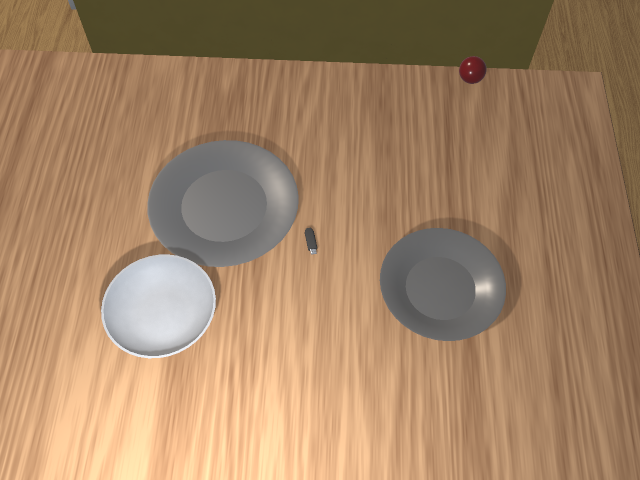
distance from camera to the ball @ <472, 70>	1.097 m
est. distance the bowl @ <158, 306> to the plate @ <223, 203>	0.178 m
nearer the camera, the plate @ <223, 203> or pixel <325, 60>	the plate @ <223, 203>
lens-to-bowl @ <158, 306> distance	0.927 m
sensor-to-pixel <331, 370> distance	0.890 m
